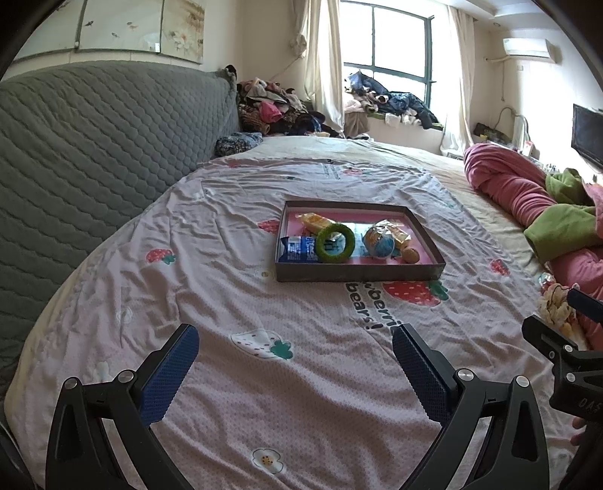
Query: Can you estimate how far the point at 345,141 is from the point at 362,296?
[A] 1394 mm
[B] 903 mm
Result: [A]
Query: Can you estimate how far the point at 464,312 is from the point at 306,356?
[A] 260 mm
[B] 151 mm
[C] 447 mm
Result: [A]
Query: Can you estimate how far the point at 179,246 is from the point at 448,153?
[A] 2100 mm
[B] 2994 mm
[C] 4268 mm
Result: [B]
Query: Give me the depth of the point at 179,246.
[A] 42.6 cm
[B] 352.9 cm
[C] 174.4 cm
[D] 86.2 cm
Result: [A]
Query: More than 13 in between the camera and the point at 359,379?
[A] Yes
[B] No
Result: [B]
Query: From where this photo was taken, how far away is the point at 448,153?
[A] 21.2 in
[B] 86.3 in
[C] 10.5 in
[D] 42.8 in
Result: [B]
